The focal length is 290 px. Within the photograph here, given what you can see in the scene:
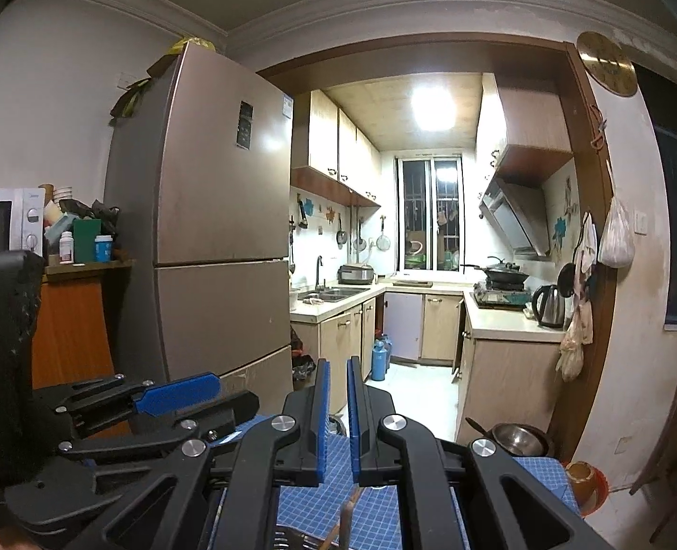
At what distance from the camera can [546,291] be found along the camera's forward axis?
121.0 cm

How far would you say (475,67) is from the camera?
106.0 cm

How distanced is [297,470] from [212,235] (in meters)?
0.821

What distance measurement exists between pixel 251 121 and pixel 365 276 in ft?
7.365

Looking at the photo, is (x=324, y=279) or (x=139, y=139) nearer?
(x=139, y=139)

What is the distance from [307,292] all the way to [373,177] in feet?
4.718

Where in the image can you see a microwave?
(0, 221)

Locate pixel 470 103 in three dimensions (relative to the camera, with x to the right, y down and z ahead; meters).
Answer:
(1.034, -1.362, 1.850)

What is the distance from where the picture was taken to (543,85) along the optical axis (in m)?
0.973

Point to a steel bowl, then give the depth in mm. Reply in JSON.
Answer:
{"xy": [518, 440], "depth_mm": 1038}

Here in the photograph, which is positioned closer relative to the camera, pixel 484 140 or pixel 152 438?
pixel 152 438

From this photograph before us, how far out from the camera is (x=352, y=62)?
115.4 cm

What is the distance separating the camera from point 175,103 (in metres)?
0.610

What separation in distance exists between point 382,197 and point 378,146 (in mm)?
599

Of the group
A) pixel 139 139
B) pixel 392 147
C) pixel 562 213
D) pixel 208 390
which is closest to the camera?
pixel 208 390

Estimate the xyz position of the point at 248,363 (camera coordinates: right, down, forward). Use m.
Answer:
(-0.305, 0.299, 0.931)

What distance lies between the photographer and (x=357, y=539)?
0.293m

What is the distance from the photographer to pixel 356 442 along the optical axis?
0.074m

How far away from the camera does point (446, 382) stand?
2.362m
